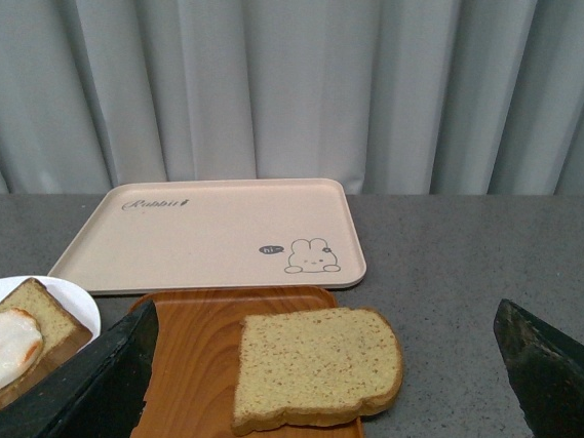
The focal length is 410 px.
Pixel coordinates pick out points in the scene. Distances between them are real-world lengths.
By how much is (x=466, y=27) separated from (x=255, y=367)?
1.748 feet

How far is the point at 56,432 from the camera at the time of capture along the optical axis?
2.44 inches

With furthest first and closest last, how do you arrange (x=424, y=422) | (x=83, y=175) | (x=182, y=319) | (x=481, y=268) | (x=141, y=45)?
(x=83, y=175)
(x=141, y=45)
(x=481, y=268)
(x=182, y=319)
(x=424, y=422)

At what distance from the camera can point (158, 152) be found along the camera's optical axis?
0.657m

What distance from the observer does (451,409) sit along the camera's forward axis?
0.341 meters

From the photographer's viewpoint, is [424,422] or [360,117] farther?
[360,117]

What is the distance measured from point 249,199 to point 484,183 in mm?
385

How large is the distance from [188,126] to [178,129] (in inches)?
0.75

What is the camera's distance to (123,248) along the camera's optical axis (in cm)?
53.9

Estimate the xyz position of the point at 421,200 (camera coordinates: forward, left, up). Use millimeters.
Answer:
(649, -204, 29)

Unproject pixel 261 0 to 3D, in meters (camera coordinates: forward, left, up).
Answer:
(0.535, 0.041, 0.289)

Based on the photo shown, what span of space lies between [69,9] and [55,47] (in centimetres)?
5.5

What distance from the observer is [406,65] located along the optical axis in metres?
0.580

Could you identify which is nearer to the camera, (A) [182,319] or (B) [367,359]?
(B) [367,359]

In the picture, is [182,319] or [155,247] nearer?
[182,319]

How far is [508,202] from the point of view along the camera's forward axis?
2.113ft

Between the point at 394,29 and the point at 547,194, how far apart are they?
380 mm

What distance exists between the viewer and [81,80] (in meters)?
0.609

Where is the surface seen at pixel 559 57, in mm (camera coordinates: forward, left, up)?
(575, -377, 227)

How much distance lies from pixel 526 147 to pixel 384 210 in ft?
0.838

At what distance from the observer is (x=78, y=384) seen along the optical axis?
0.227 ft

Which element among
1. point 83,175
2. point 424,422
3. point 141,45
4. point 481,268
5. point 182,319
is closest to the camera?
point 424,422

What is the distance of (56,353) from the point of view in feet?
1.117
